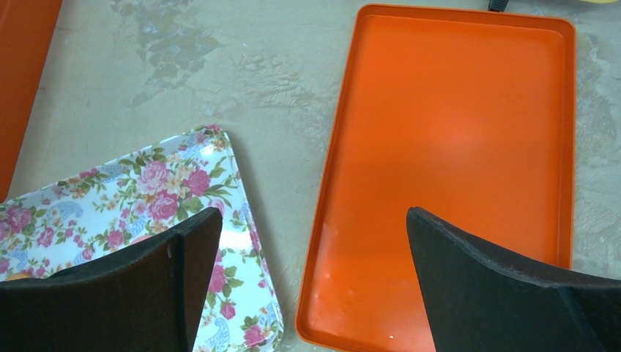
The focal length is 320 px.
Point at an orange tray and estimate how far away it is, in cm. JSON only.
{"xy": [451, 144], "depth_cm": 28.7}
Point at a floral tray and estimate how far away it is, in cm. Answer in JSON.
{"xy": [69, 223], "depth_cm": 31.0}
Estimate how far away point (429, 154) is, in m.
0.287
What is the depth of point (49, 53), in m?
0.371
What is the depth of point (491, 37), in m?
0.306
